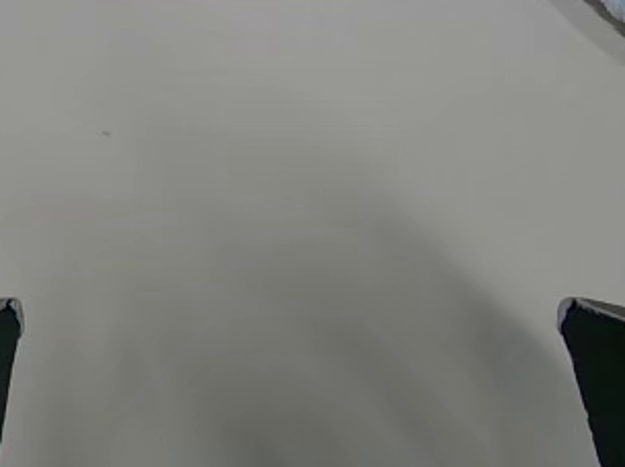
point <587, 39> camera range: 18 centimeters
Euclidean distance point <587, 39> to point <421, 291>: 7 centimeters
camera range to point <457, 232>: 16 centimeters
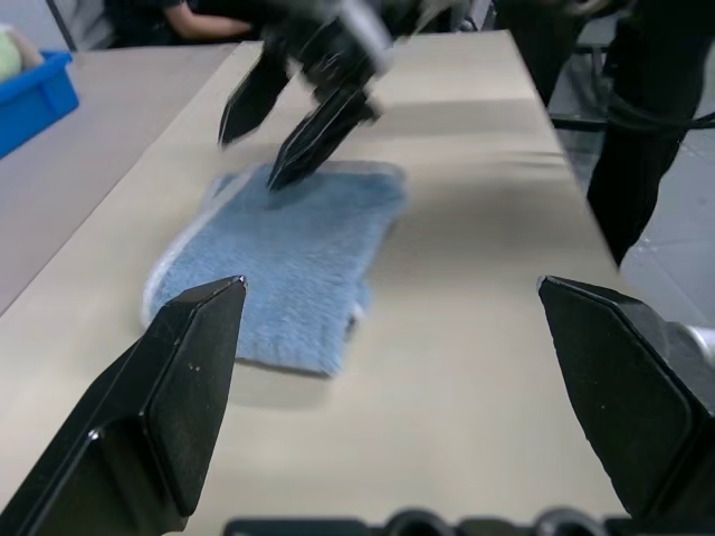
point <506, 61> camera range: 53 centimeters
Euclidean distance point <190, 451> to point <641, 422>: 7 centimeters
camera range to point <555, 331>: 10 centimeters
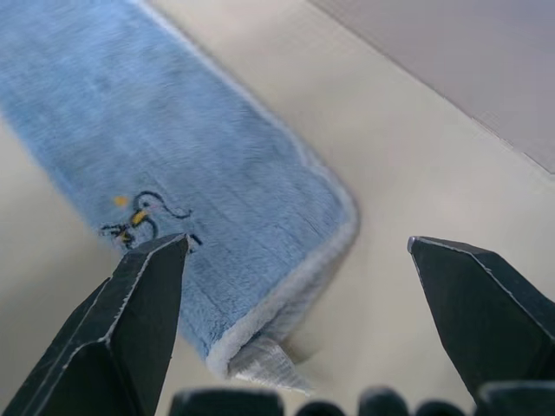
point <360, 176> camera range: 19 centimeters
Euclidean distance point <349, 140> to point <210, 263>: 11 centimeters
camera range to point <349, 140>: 20 centimeters
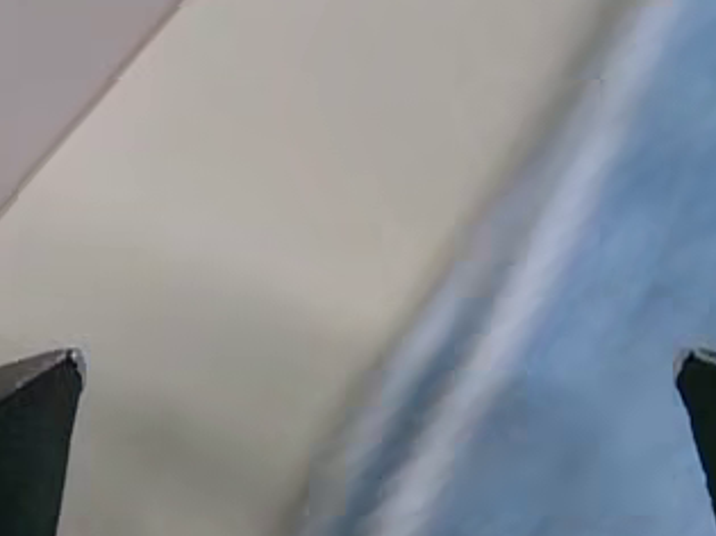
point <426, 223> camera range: 19 centimeters
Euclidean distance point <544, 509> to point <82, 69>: 16 centimeters
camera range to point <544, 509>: 15 centimeters
